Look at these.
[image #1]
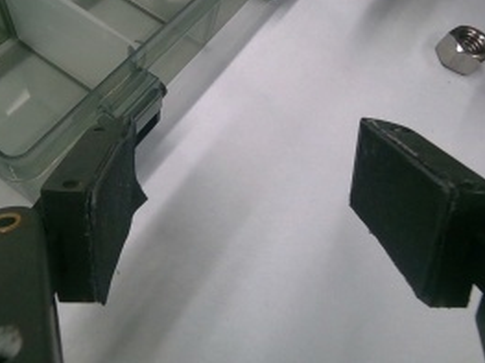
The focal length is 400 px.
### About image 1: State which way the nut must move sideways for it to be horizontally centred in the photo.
Left.

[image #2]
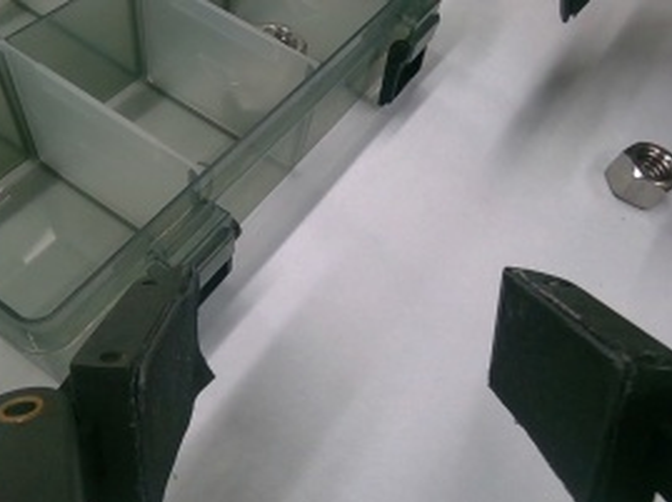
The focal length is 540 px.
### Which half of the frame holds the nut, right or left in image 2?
Right.

